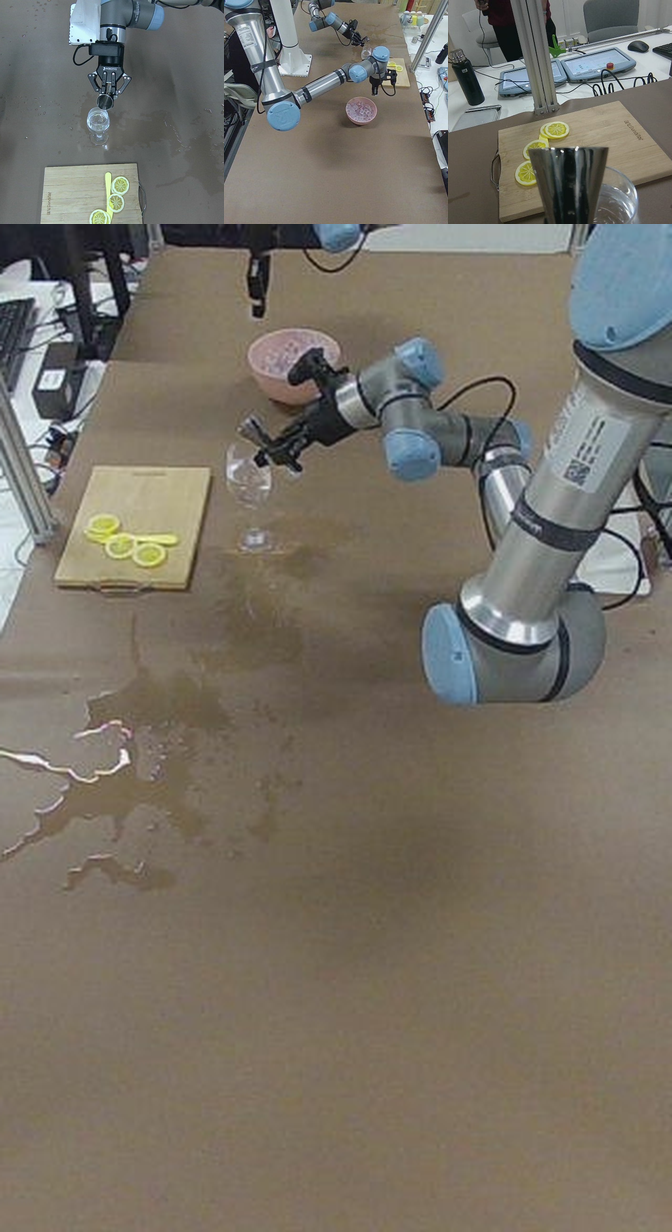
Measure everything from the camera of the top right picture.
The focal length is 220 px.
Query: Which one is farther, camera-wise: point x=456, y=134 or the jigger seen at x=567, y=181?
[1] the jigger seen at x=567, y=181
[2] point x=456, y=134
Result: 2
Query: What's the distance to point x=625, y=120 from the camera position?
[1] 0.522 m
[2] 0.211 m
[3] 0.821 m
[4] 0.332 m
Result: 1
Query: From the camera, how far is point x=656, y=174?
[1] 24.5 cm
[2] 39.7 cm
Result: 2
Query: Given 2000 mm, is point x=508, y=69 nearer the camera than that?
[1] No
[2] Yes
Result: 2
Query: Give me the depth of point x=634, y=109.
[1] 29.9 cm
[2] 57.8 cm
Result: 2
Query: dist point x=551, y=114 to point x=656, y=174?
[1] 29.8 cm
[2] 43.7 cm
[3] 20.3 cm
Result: 1
